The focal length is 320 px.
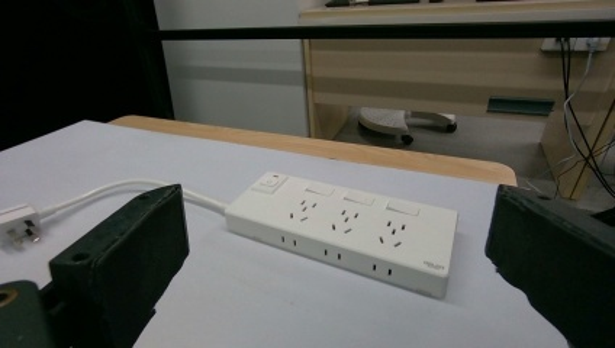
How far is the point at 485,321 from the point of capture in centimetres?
22.5

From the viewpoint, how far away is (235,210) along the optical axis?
1.044 ft

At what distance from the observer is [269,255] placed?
0.294 m

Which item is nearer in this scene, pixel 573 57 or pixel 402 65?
pixel 573 57

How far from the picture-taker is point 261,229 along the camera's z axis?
30.3 cm

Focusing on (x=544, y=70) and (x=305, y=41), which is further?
(x=305, y=41)

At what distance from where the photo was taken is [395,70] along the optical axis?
1365mm

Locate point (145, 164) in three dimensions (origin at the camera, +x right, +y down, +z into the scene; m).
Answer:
(-0.244, -0.014, 0.476)

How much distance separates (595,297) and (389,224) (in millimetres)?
228

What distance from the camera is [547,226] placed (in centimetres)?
7.1

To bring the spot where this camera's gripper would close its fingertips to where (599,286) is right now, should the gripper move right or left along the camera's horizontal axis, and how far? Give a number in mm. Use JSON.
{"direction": "right", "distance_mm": 47}

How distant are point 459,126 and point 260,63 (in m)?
1.327

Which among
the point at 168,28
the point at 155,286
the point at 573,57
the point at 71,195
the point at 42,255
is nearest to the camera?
the point at 155,286

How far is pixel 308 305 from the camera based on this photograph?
24.5 centimetres

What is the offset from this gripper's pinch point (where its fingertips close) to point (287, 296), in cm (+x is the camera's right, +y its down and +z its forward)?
(-2.4, 9.2, 14.1)

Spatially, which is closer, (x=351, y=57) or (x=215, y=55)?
(x=351, y=57)

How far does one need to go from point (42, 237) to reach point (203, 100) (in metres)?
1.630

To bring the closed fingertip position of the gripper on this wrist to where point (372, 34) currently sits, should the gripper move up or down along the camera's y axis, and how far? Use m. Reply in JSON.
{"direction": "up", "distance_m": 0.422}

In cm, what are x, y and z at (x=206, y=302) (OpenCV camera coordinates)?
(-8.1, 10.4, 25.3)

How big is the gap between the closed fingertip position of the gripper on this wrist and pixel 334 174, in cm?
30.2

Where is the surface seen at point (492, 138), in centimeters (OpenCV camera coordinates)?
(110.8, -21.1, 187.3)

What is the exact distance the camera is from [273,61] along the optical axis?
1553 mm

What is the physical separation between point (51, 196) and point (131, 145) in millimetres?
154

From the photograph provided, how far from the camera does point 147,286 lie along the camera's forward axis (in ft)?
0.229

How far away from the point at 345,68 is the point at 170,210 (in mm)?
1470

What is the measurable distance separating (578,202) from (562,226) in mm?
1633

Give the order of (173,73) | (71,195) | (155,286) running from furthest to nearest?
(173,73) → (71,195) → (155,286)
